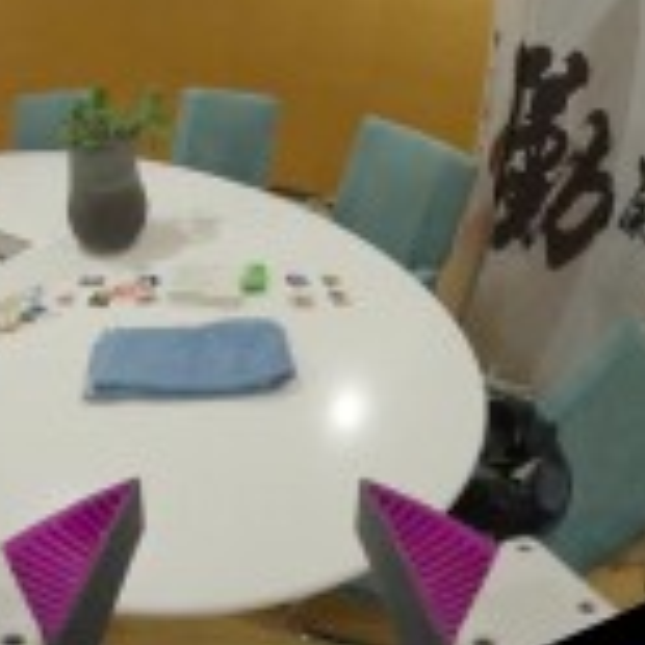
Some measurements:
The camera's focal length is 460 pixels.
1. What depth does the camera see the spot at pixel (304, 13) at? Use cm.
Approximately 240.9cm.
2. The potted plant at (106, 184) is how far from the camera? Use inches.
Approximately 35.8in.
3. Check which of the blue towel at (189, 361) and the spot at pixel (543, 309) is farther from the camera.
The spot at pixel (543, 309).
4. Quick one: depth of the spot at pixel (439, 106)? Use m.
Approximately 2.454m.
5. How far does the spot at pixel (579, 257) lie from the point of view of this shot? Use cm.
Approximately 151.8cm.
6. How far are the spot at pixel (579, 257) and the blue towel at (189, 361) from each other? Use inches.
Approximately 57.7in.
